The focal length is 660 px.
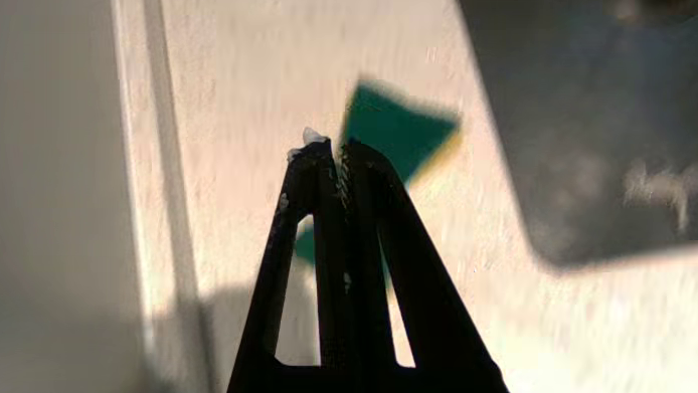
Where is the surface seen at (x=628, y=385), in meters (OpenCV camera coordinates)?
(0.116, 0.079, 0.287)

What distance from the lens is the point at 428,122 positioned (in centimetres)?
30.2

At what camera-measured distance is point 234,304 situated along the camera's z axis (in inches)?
10.95

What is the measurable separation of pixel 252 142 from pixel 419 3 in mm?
116

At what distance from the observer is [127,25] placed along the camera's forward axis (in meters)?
0.316

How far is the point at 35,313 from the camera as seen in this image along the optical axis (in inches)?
10.45

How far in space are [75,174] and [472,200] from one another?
0.601 ft

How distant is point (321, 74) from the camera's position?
326mm

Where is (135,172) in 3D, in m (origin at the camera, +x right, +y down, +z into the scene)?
(-0.100, -0.011, 0.294)

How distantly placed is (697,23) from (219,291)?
1.698 ft

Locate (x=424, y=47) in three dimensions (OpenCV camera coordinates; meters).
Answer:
(0.037, -0.075, 0.335)

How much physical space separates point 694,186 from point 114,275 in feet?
1.514

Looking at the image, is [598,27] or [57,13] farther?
[598,27]

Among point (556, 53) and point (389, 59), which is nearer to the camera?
point (389, 59)

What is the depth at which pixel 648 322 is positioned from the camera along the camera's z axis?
295mm

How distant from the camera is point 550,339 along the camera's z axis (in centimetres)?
29.0

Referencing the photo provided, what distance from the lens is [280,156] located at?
30.7cm

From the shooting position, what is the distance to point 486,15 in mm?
619

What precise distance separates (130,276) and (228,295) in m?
0.045

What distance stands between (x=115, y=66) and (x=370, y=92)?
12.6 centimetres
